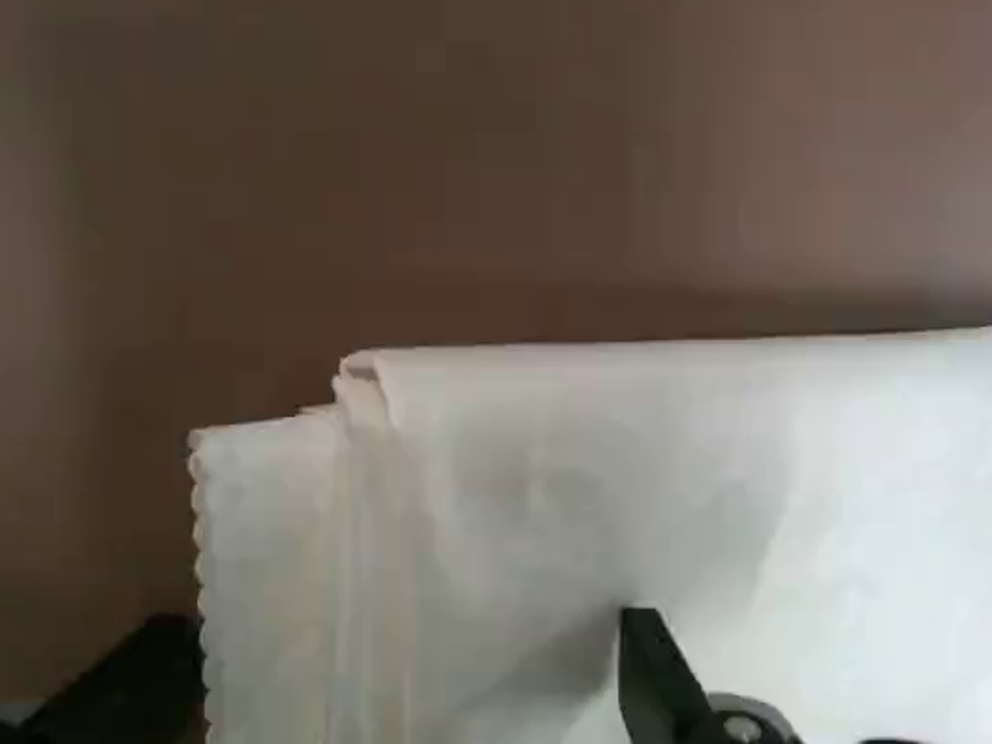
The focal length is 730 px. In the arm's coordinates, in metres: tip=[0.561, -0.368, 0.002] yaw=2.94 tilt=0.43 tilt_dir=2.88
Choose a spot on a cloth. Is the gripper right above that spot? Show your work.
Cloth: pixel (427, 549)
Going straight down, the gripper lands at: (410, 618)
Gap right in the picture: about -0.002 m
Gap up in the picture: about 0.022 m
Picture right, in the arm's axes = (cos(yaw), sin(yaw)) = (cos(2.94), sin(2.94)) = (-0.980, 0.200)
Picture up, in the arm's axes = (-sin(yaw), cos(yaw)) = (-0.200, -0.980)
Move = gap right * picture right + gap up * picture up = -0.002 * (-0.980, 0.200) + 0.022 * (-0.200, -0.980) = (-0.002, -0.022) m
Goal = tip + move = (0.561, -0.368) + (-0.002, -0.022) = (0.559, -0.390) m
Distance to move = sqrt((-0.002)^2 + (-0.022)^2) = 0.022 m
Lined up (within 0.02 m)? 0.022 >= 0.02, so no
